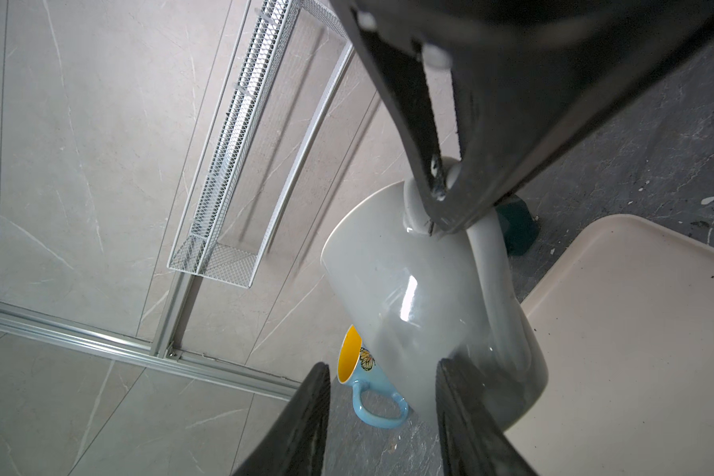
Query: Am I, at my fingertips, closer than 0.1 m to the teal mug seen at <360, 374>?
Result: no
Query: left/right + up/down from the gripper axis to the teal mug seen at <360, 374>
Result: 0.031 m left, 0.255 m down
